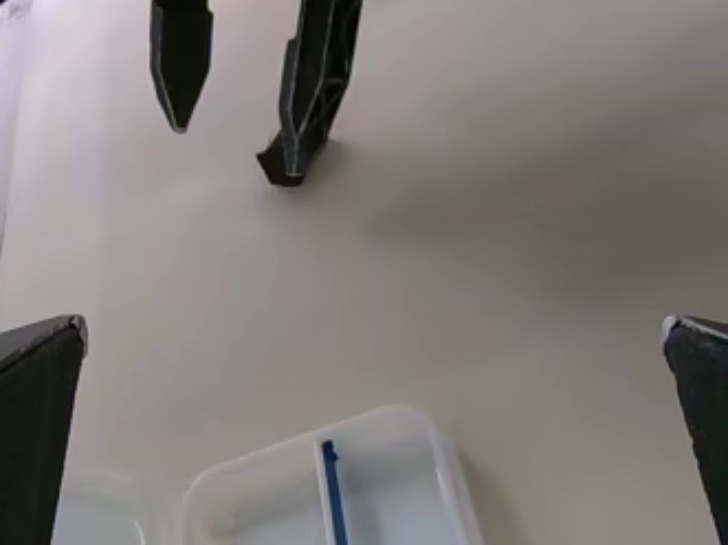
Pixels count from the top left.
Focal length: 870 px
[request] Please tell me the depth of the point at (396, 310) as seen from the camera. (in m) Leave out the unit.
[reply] 0.305
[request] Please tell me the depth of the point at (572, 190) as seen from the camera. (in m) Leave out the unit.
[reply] 0.311
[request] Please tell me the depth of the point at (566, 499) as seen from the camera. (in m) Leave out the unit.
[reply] 0.240
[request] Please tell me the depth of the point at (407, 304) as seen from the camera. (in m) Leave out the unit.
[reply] 0.305
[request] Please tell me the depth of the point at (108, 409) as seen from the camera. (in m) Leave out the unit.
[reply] 0.328
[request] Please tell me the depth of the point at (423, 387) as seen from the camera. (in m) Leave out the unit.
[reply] 0.280
